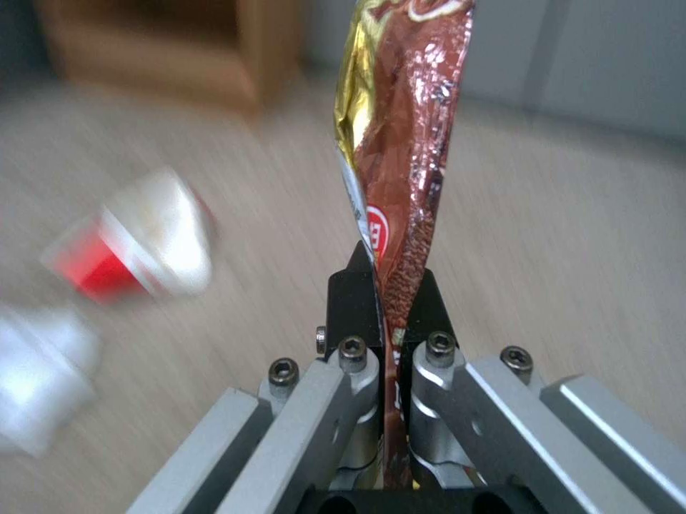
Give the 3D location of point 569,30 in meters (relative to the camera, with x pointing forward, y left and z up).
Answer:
(0.695, -0.451, 0.342)

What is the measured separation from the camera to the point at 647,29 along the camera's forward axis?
66.1cm

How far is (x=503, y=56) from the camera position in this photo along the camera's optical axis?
0.75m

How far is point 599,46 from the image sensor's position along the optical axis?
2.276 ft

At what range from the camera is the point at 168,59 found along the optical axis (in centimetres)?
59.6

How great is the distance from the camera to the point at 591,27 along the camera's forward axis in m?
0.68

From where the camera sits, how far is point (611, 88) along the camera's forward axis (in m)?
0.73

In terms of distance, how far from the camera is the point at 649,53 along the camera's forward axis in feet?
2.23

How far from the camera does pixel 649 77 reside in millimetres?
701

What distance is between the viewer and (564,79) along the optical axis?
2.442ft
